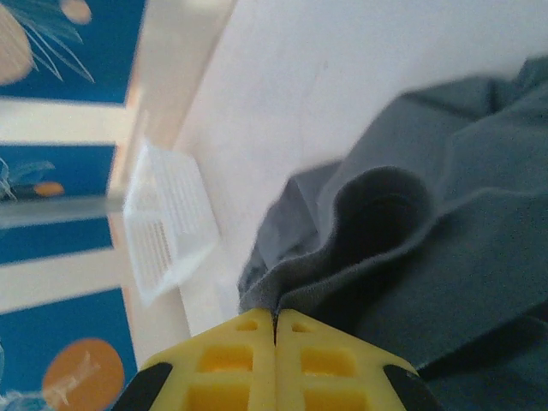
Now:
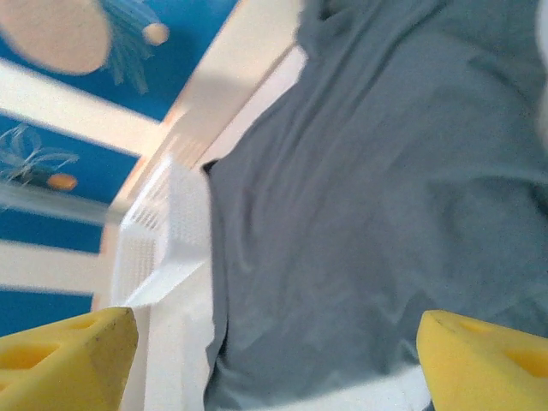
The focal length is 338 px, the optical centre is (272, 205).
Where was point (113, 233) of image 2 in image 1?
[119, 221]
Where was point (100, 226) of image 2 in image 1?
[104, 217]
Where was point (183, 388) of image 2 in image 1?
hidden
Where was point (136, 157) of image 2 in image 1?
[111, 146]
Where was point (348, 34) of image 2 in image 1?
out of view
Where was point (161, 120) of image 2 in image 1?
[122, 101]
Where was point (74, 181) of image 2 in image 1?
[59, 185]
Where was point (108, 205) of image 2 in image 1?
[103, 196]
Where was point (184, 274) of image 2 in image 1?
[199, 256]
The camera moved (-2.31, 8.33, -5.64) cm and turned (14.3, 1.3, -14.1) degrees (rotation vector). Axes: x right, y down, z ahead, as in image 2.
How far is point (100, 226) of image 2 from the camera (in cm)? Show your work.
Match in image 1: (104, 217)
Lens distortion: small
With the camera's turn undone = (104, 217) rotated by (-14.3, -1.3, 14.1) degrees = (82, 259)
Shift in y = 259 - 226 = 33 px
Pixels from centre = 259 - 205 = 54 px
Depth = (focal length × move down - pixels from centre × move ahead) / shift = (338 × 8.33 - 54 × (-5.64)) / 33 = (2815.54 - (-304.56)) / 33 = 3120.1 / 33 = 94.5 cm
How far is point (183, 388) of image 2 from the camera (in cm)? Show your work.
Match in image 1: hidden, so can't triangulate
Estimated depth ≈ 63.2 cm
